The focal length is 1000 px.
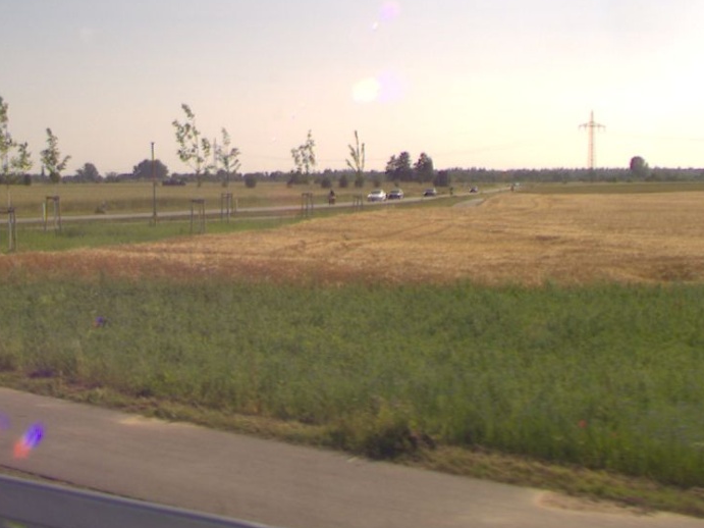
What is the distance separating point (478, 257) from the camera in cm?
3804

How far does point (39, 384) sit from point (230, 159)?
4602 centimetres

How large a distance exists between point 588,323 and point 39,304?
11.6m

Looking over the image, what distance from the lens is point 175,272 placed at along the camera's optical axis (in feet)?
89.1

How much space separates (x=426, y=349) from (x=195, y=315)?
5.54m

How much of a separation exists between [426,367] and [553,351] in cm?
363

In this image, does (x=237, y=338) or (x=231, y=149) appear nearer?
(x=237, y=338)

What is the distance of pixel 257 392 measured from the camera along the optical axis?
14475 millimetres

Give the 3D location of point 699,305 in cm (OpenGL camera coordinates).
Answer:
(839, -93, -2642)

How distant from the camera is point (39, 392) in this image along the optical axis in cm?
1479

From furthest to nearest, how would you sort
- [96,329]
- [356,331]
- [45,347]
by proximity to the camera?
[356,331] → [96,329] → [45,347]

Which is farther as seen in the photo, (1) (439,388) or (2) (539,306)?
(2) (539,306)

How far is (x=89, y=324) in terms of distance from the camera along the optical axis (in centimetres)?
1983

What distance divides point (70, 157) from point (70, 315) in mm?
28394

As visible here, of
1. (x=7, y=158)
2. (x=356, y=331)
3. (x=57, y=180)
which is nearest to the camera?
(x=356, y=331)

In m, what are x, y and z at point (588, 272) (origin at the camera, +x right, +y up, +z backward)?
(6.96, -0.19, -31.79)

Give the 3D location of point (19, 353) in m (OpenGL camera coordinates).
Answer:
(-5.62, -1.48, -16.44)

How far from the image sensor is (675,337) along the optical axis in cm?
2112

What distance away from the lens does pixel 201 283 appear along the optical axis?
25.1 metres

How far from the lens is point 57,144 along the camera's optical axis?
46.7m

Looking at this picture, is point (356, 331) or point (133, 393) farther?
point (356, 331)

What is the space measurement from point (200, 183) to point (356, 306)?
2953 centimetres

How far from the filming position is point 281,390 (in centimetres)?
1478
